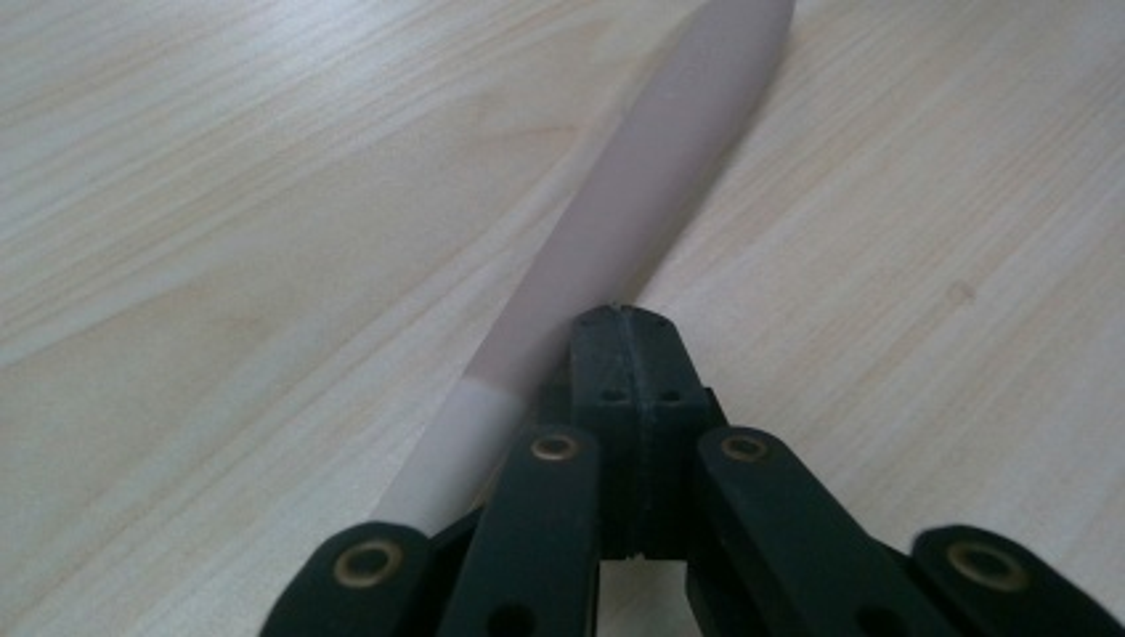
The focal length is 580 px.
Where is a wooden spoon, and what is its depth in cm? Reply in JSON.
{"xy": [624, 250], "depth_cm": 10.0}
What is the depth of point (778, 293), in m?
0.12
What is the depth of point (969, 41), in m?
0.15
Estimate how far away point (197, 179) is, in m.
0.13
